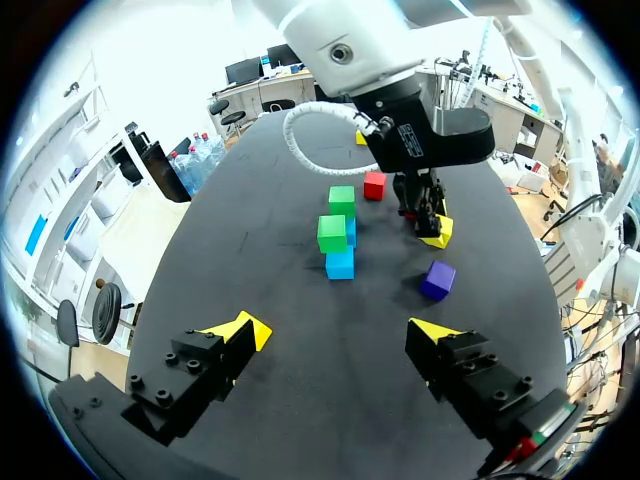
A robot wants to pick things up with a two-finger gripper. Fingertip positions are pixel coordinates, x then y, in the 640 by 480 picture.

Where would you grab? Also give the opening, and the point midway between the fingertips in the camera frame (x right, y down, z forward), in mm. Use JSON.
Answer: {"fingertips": [[415, 275], [454, 292]], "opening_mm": 54, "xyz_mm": [123, 46, 222]}

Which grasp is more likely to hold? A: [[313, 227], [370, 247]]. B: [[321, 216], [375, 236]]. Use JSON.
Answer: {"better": "A", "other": "slips"}

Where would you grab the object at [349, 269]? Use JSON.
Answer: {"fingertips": [[311, 250], [362, 248]]}

